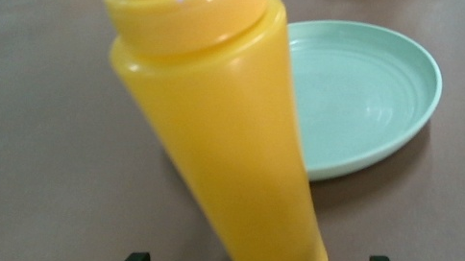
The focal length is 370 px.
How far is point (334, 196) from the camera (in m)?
0.22
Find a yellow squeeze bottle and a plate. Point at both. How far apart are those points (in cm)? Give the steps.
Yellow squeeze bottle: at (201, 52), depth ≈ 8.4 cm
Plate: at (367, 83), depth ≈ 29.5 cm
Offset in the image plane ≈ 8.5 cm
Depth offset = 29.5 - 8.4 = 21.1 cm
Straight-line distance = √(offset in the image plane² + depth offset²) = √(8.5² + 21.1²) = 22.7 cm
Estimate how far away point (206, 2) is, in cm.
7.8
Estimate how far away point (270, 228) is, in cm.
13.0
